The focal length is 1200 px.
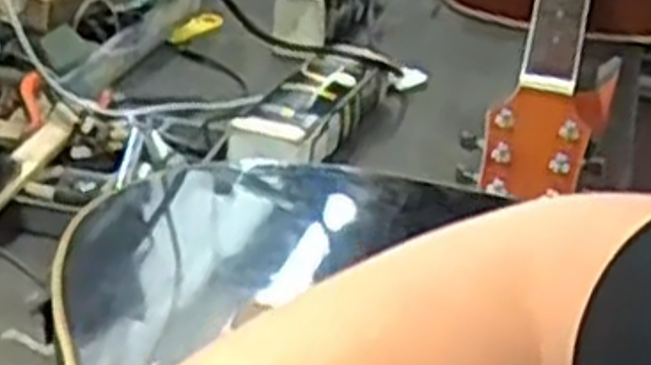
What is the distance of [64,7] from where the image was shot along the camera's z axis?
110.3 cm

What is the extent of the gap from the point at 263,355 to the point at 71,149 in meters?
0.595

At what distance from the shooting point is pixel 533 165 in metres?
0.919

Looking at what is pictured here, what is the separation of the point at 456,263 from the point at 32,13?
2.439 ft

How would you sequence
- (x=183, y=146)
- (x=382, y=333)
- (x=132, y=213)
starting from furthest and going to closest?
(x=183, y=146) → (x=132, y=213) → (x=382, y=333)

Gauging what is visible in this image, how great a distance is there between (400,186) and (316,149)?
8.33 inches

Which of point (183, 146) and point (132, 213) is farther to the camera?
point (183, 146)

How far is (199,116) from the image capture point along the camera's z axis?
103.4 centimetres

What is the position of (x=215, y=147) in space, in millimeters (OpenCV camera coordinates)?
(-88, -27, 956)

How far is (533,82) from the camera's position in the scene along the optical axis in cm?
94.6

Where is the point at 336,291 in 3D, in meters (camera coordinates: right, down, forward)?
(0.003, 0.033, 0.360)

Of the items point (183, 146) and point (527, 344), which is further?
point (183, 146)

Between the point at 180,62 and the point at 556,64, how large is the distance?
0.362 metres

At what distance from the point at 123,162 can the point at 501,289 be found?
0.599m

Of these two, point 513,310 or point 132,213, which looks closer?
point 513,310

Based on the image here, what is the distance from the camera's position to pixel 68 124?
0.902 meters

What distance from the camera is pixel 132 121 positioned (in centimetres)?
94.2

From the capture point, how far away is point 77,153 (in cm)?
90.3

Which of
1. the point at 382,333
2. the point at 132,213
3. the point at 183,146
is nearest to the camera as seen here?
the point at 382,333

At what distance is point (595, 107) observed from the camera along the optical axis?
0.994 meters

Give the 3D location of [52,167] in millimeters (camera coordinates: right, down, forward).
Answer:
(-205, -11, 893)

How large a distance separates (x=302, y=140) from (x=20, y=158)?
0.710ft

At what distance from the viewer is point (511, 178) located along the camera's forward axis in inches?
35.18
